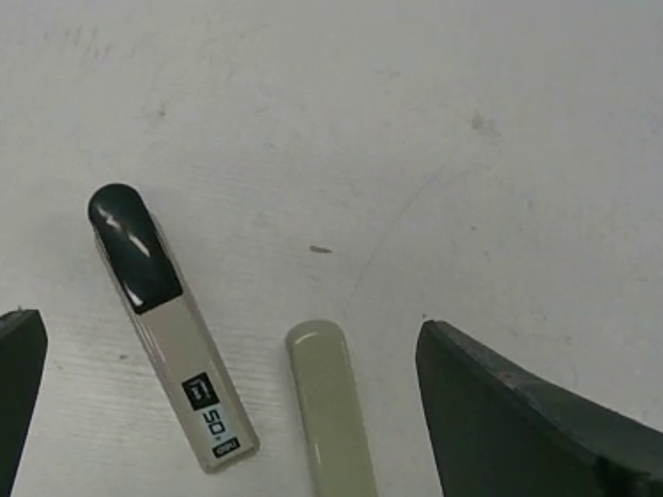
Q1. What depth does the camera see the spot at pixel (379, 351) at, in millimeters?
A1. approx. 383 mm

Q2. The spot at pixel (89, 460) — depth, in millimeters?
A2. approx. 342 mm

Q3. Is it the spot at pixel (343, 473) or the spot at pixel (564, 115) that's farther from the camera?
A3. the spot at pixel (564, 115)

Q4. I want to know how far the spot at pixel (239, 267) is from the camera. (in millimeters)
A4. approx. 385 mm

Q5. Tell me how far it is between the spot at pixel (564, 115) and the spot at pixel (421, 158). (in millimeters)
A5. approx. 97 mm

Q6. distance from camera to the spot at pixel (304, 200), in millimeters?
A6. approx. 402 mm

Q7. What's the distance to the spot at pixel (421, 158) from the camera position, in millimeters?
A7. approx. 421 mm

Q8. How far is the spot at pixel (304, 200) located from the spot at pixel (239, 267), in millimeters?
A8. approx. 55 mm

